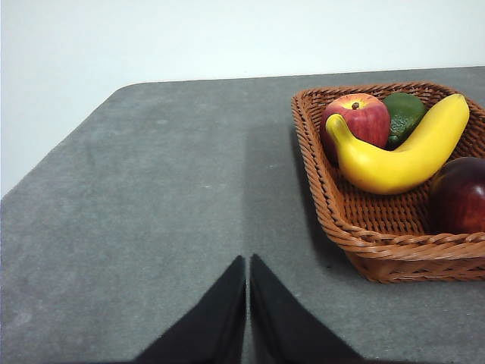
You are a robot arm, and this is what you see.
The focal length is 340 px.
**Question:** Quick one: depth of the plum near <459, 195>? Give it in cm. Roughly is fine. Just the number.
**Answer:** 25

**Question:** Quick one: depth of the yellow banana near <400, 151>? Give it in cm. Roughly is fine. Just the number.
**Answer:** 31

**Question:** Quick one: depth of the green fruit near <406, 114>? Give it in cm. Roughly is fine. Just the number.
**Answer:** 37

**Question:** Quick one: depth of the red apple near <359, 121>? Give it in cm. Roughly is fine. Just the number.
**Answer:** 33

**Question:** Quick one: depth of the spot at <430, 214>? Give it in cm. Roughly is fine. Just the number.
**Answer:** 28

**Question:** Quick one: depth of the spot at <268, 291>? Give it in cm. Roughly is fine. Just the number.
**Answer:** 9

